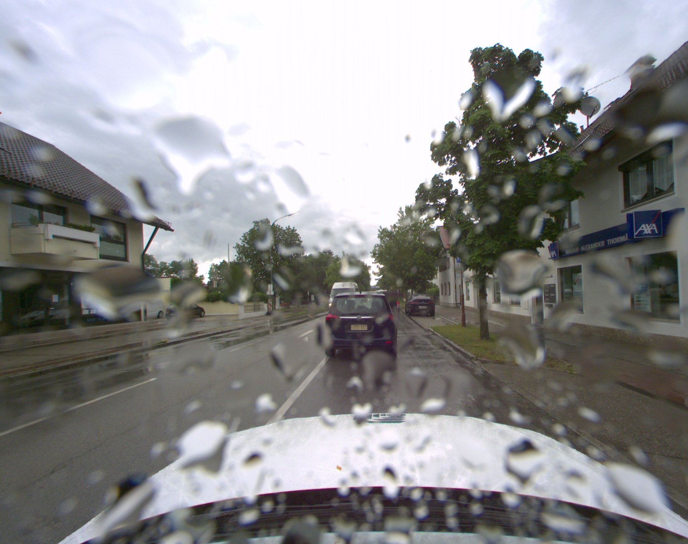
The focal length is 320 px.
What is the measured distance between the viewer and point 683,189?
633 centimetres

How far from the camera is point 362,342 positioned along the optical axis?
281 inches

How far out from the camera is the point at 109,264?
18.3 m

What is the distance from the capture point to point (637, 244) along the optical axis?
24.9 feet

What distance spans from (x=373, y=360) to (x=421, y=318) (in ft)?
45.0

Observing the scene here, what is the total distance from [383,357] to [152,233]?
60.6 feet

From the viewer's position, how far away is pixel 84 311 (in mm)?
16656

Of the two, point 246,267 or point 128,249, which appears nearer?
point 128,249

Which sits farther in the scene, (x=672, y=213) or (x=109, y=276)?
(x=109, y=276)

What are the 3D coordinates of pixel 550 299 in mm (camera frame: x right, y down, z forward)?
(8400, 1079, 12102)

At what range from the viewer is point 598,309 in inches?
359

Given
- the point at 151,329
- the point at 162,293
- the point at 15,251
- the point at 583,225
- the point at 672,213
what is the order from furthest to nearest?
the point at 162,293
the point at 151,329
the point at 15,251
the point at 583,225
the point at 672,213

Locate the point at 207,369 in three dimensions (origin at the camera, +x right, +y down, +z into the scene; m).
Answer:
(-2.89, 2.09, 7.05)

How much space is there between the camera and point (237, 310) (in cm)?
3214

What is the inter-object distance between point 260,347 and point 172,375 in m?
3.33

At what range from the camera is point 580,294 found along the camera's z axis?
10.6 m

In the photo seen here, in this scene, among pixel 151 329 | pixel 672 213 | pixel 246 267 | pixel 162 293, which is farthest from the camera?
pixel 246 267

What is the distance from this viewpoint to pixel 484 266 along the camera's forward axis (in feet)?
28.2

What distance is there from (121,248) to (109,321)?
4064 millimetres

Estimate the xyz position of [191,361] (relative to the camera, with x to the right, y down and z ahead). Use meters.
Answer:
(-3.78, 2.26, 8.35)

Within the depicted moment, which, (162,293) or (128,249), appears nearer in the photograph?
(128,249)

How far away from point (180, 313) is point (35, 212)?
14.1 metres

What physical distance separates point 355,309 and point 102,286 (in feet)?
64.4
